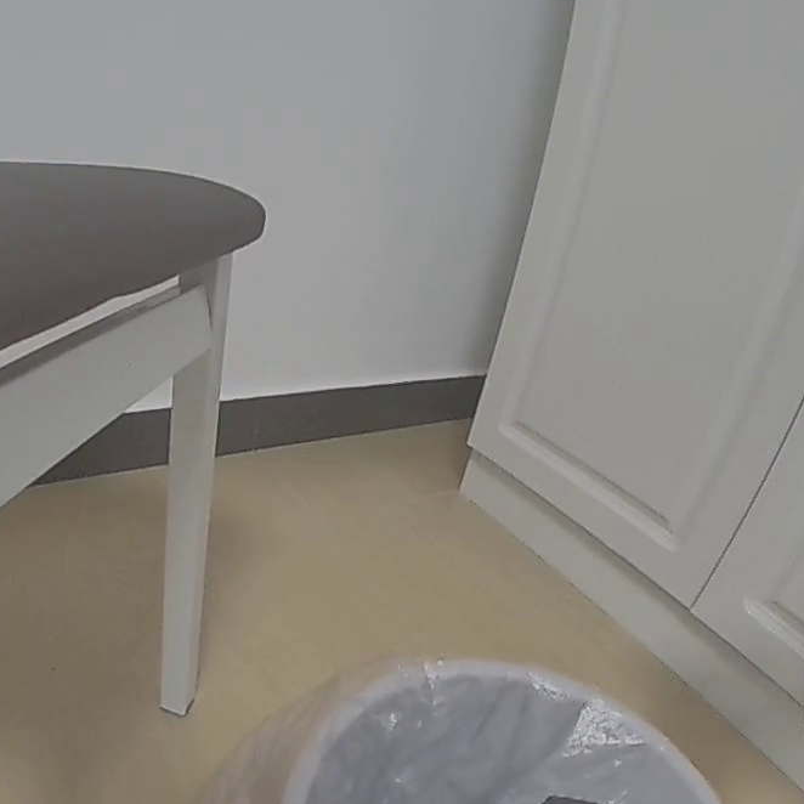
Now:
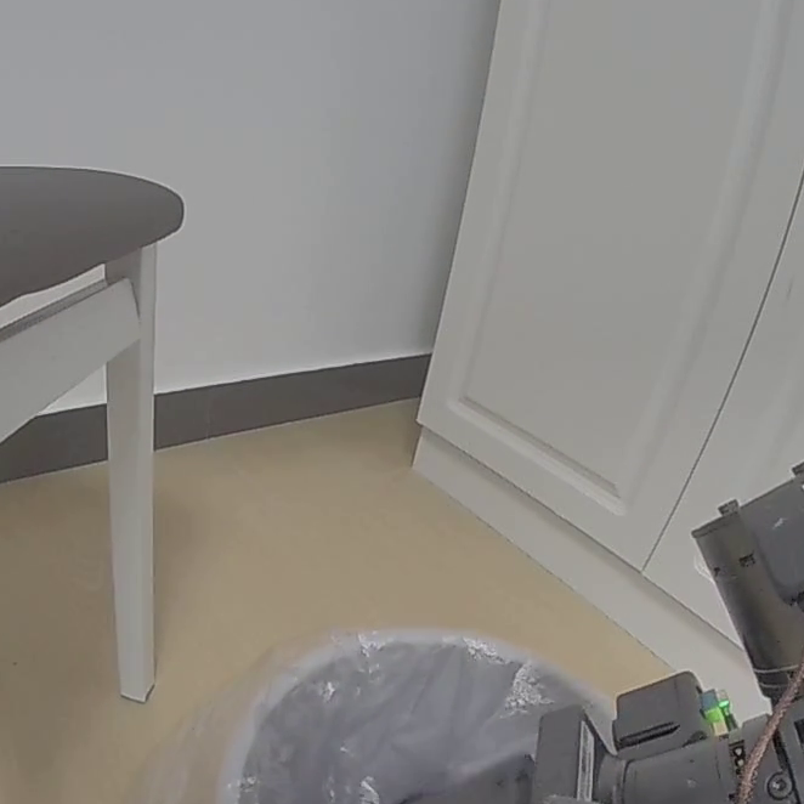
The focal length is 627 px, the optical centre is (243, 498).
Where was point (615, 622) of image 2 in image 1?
[660, 659]
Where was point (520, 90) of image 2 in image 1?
[589, 112]
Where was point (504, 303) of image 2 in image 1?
[564, 327]
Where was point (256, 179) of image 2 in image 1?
[318, 190]
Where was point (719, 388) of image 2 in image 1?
[782, 424]
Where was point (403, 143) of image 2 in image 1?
[465, 161]
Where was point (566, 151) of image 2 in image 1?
[635, 176]
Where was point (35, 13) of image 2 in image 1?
[104, 13]
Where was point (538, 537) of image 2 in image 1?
[587, 567]
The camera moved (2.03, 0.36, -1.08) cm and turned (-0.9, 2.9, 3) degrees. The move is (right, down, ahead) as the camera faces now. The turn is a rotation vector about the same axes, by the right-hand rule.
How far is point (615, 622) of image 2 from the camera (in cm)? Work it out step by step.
Same point in image 1: (660, 659)
Lens distortion: too large to triangulate
Estimated depth ≈ 71.2 cm
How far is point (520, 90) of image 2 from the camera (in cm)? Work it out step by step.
Same point in image 1: (589, 112)
Lens distortion: too large to triangulate
Estimated depth ≈ 63.0 cm
